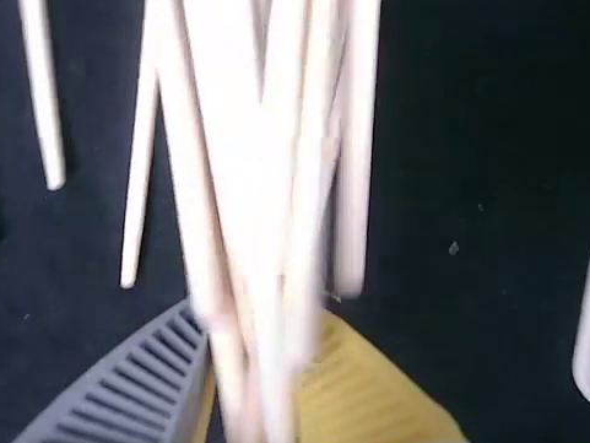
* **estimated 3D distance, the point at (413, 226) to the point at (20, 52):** 0.13 m
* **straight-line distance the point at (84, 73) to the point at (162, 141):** 0.03 m
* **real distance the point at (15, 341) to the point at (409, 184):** 0.14 m
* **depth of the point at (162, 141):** 0.17 m
